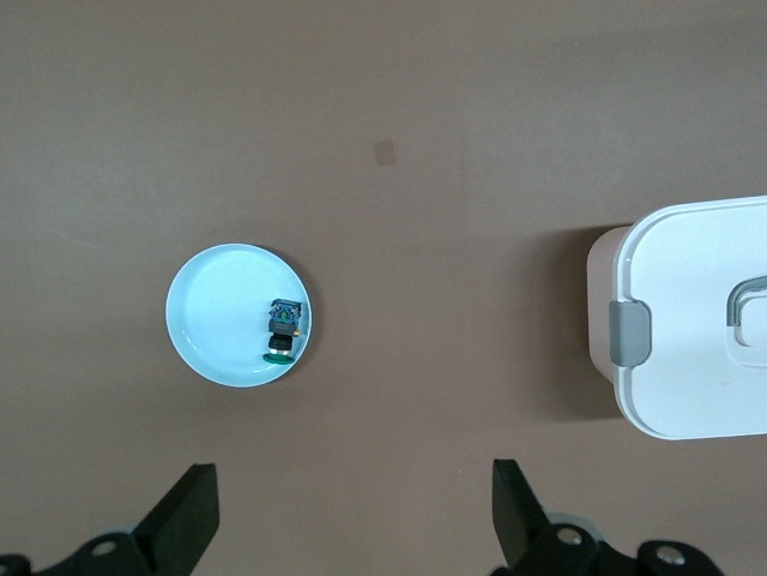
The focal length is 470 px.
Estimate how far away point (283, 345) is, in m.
0.580
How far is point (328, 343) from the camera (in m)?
0.611
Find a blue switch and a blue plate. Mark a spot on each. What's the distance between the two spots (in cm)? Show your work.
Blue switch: pixel (284, 328), depth ≈ 57.6 cm
Blue plate: pixel (216, 318), depth ≈ 60.2 cm
Offset in the image plane ≈ 9.5 cm
Depth offset = 60.2 - 57.6 = 2.6 cm
Straight-line distance = √(offset in the image plane² + depth offset²) = √(9.5² + 2.6²) = 9.8 cm
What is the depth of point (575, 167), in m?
0.575
